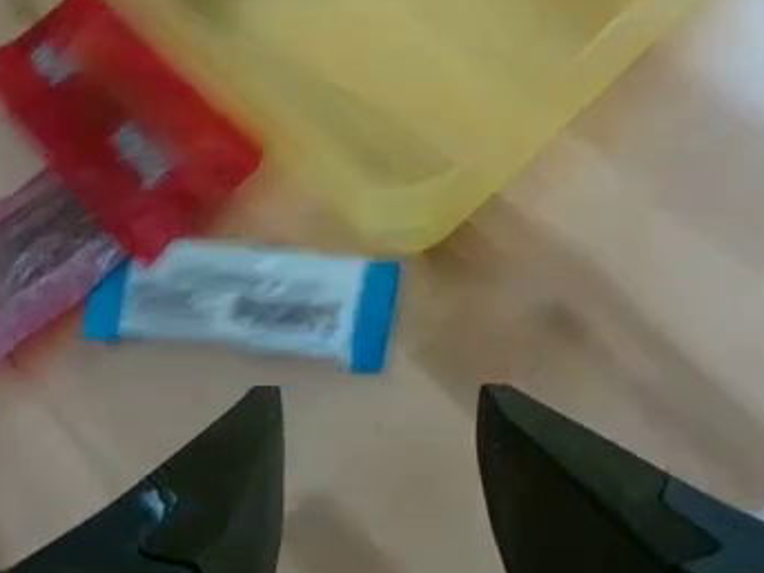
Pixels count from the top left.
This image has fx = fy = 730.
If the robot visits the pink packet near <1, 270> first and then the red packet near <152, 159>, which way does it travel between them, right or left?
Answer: right
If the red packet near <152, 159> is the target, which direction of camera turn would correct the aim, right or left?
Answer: left
